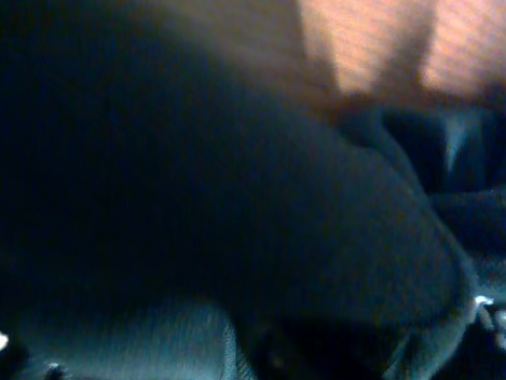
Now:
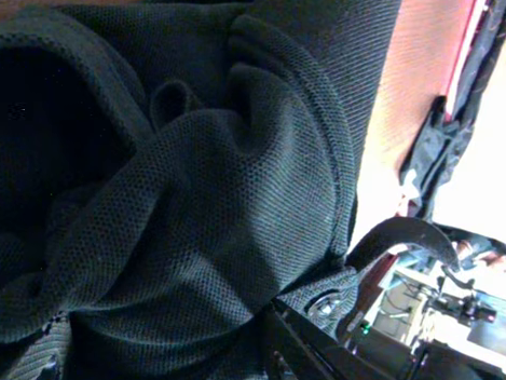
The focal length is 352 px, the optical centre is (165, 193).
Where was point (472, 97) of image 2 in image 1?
out of view
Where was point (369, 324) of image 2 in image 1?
out of view
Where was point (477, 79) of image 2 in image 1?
out of view
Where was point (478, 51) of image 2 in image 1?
out of view
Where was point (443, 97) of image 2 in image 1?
out of view
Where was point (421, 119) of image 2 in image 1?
out of view
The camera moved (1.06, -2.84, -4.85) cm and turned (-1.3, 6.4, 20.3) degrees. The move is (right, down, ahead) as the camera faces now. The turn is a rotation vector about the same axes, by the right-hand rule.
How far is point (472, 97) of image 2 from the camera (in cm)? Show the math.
Same point in image 1: out of view, so can't triangulate
Estimated depth: about 54.5 cm
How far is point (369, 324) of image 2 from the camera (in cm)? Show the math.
Same point in image 1: out of view, so can't triangulate
Estimated depth: about 44.6 cm
